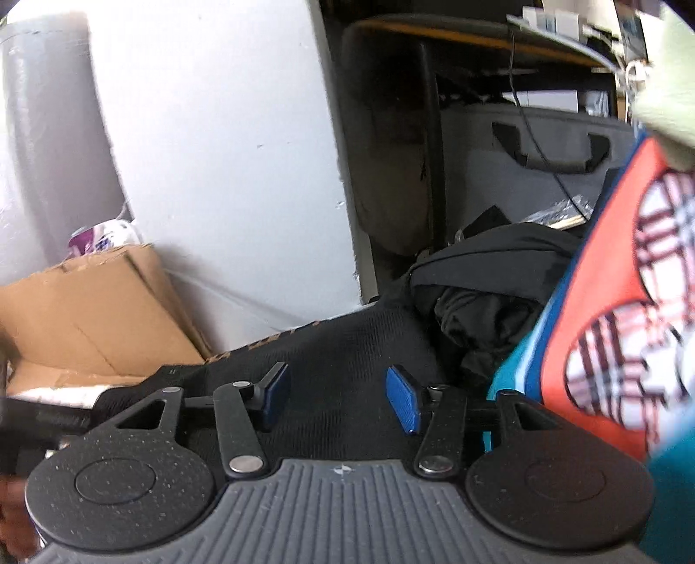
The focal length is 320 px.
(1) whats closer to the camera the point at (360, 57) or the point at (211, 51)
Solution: The point at (211, 51)
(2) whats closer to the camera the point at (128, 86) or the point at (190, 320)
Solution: The point at (128, 86)
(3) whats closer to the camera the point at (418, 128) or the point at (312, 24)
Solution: The point at (312, 24)
